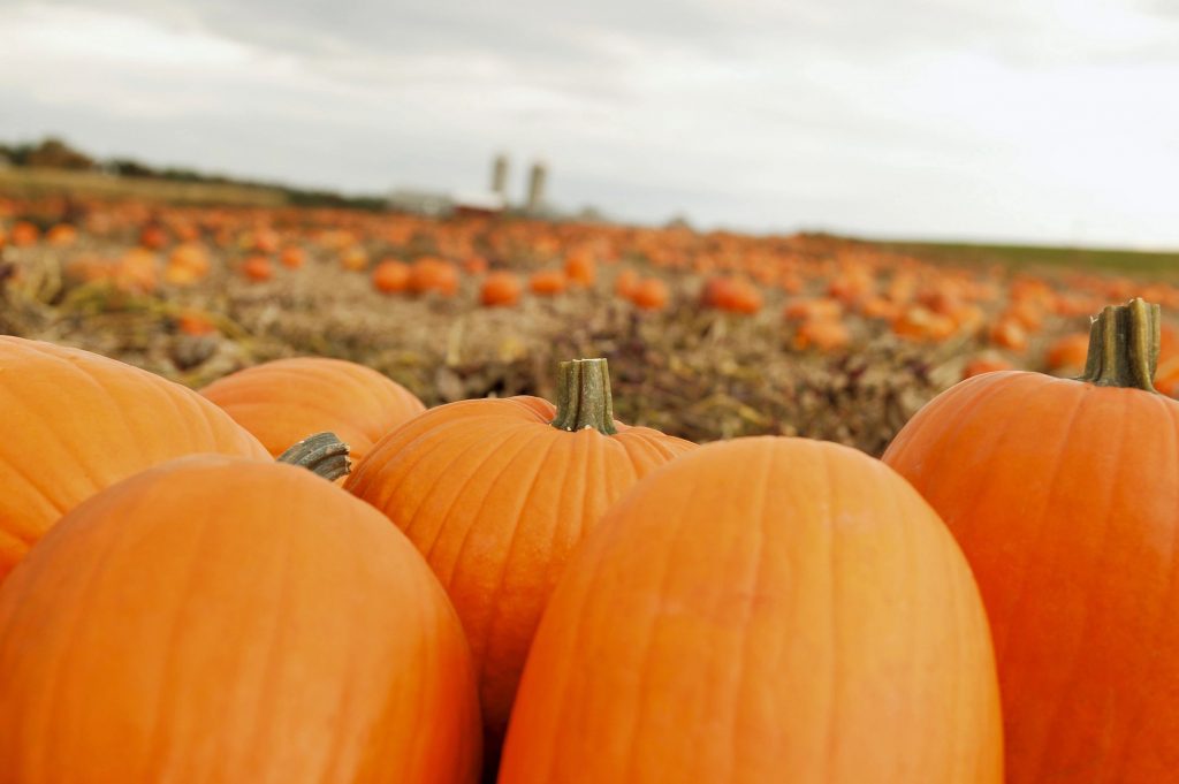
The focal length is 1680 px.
Prompt: i need the depth for the pumpkin stem near (1124, 345)
Report lengths in meters. Digits only.
Response: 1.035

Prompt: Is the distance from the camera to the point at (1122, 540) greater than the distance to the large foreground pumpkin near (762, 632)? Answer yes or no.
Response: Yes

Prompt: Length of the straight line joining the pumpkin stem near (1124, 345) and the large foreground pumpkin near (762, 632) in meters? Digits only.
Response: 0.369

Prompt: How far is the point at (294, 500) away from the point at (1122, 540) in meters? Digits only.
Response: 0.458

Prompt: How far off is the point at (294, 500) from whoever took this picture in meters? Digits only.
Response: 0.871

Prompt: depth from camera for the point at (112, 554)
Report lengths in meters. Digits only.
Response: 0.831

